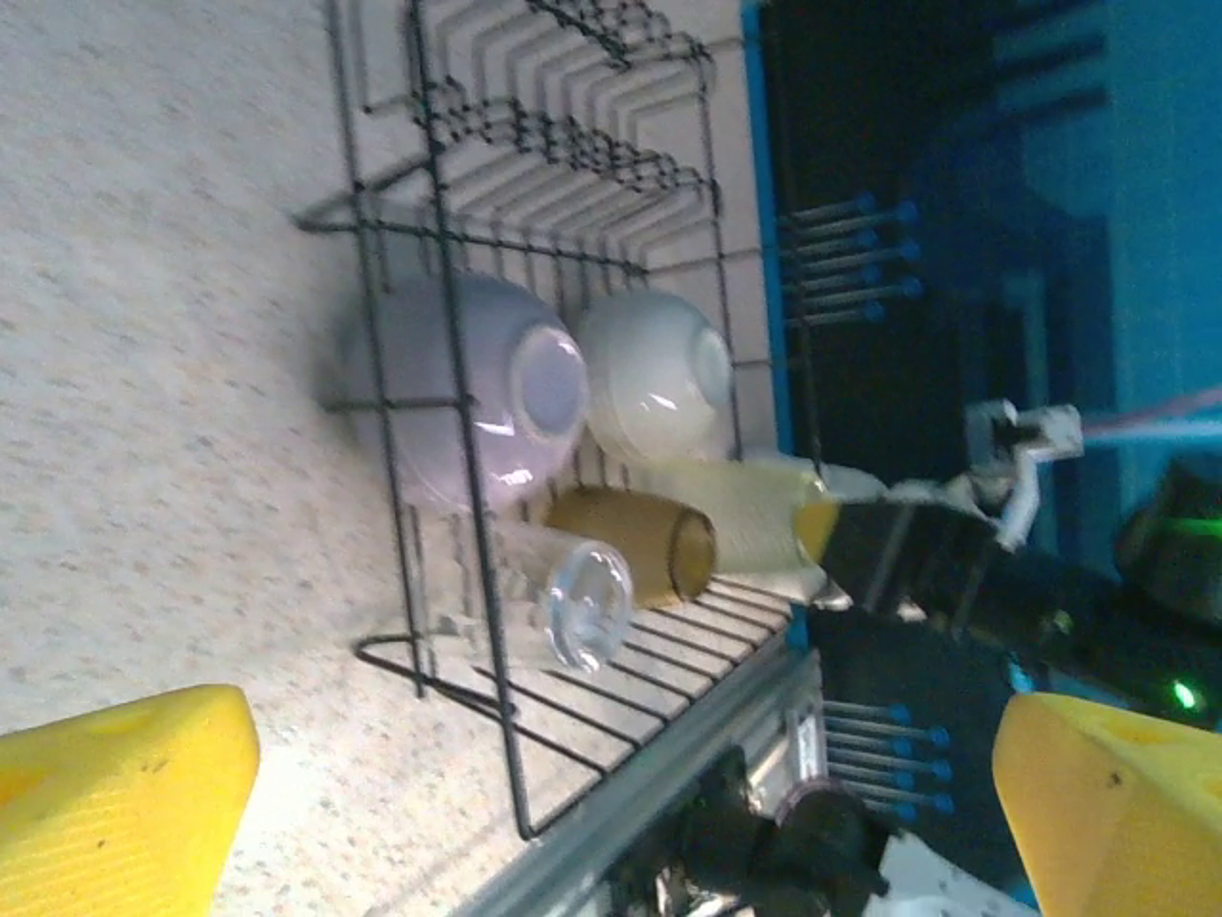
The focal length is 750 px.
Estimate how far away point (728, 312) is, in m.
0.681
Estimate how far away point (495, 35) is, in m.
0.433
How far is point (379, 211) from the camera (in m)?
0.360
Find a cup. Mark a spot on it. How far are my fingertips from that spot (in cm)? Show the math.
Where the fingertips would meet: pixel (621, 730), depth ≈ 9.3 cm
Cup: pixel (663, 535), depth ≈ 38.2 cm
Ahead = object depth − fingertip depth = 38.2 − 9.3 = 28.9 cm
Right of the fingertips ≈ 2.6 cm
Down from the fingertips ≈ 0.6 cm
Total distance = √(ahead² + right² + down²) = √(28.9² + 2.6² + 0.6²) = 29.0 cm
